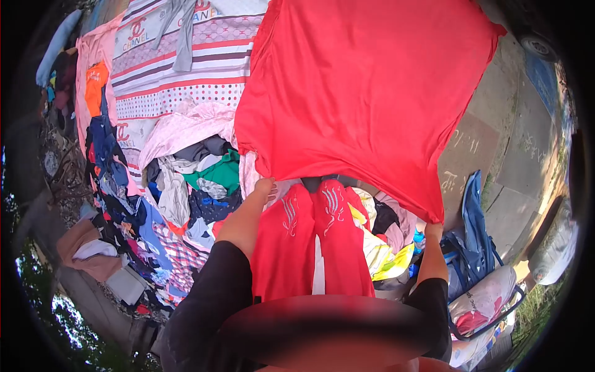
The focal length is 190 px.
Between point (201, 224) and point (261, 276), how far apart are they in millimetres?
520

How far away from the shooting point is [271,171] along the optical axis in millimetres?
727

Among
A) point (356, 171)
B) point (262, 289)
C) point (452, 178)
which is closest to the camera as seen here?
point (262, 289)

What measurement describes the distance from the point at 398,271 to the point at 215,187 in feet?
4.21

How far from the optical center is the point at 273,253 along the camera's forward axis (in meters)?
0.75

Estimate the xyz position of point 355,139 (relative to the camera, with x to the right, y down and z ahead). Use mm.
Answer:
(311, -189, 918)

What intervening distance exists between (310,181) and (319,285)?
1.857ft

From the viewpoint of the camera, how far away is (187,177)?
2.978 feet

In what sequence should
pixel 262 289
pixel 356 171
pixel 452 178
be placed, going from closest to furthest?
pixel 262 289 < pixel 356 171 < pixel 452 178

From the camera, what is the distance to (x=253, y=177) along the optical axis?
2.880ft

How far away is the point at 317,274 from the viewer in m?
0.57

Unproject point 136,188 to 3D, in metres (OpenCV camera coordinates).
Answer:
(-1.361, 0.101, 1.224)

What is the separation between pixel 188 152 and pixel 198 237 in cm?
56.0

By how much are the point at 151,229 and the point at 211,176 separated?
1306mm

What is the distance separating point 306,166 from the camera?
2.658 ft

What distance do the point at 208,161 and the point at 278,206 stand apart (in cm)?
41.0

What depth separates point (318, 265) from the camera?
0.60 meters

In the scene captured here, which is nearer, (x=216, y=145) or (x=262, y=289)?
(x=262, y=289)

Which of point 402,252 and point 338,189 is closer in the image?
point 338,189

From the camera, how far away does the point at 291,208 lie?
3.000 ft

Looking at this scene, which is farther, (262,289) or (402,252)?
(402,252)

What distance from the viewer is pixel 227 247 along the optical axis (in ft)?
1.27

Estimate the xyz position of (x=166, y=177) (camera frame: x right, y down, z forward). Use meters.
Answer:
(-0.714, 0.006, 0.900)
